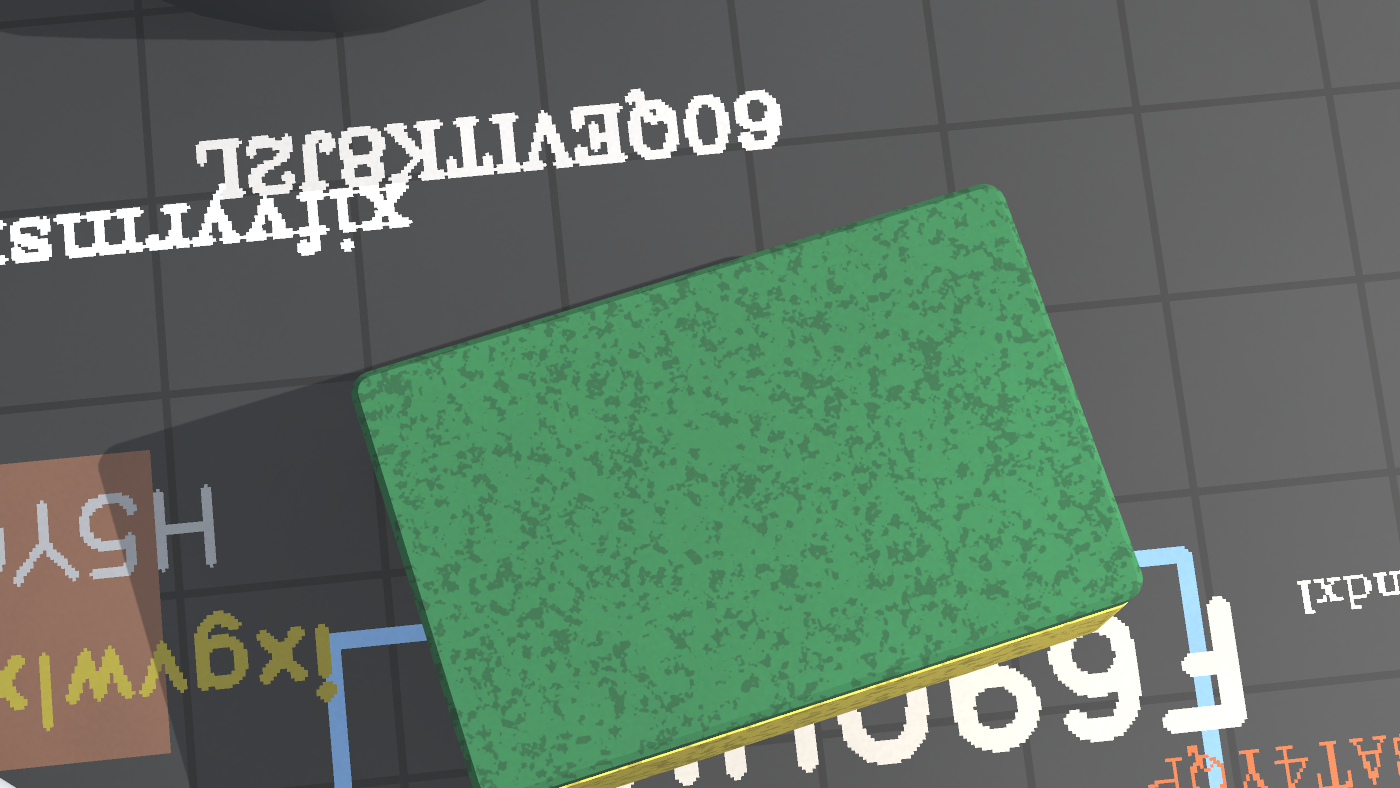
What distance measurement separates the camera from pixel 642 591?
41.2cm

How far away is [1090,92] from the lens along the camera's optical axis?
1.532 ft

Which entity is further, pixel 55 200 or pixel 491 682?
pixel 55 200

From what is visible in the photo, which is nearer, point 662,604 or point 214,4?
point 662,604

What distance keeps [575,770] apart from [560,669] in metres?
0.01

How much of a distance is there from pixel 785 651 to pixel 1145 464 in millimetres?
75

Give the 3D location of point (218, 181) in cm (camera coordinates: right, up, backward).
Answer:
(-7.5, 3.3, -45.8)

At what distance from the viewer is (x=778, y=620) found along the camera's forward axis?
0.41 metres

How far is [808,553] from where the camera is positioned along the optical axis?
0.41 meters

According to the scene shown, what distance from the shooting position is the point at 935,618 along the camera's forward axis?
16.24 inches

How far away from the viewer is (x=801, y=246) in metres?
0.42

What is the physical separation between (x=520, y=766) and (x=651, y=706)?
20 mm

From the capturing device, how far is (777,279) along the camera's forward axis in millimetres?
423

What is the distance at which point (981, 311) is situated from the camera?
423 mm

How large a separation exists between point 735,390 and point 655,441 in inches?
0.53

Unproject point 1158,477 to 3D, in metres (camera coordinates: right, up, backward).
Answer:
(0.070, -0.013, -0.453)

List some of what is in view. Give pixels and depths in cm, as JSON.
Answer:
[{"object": "sponge", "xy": [746, 498], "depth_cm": 41.5}]
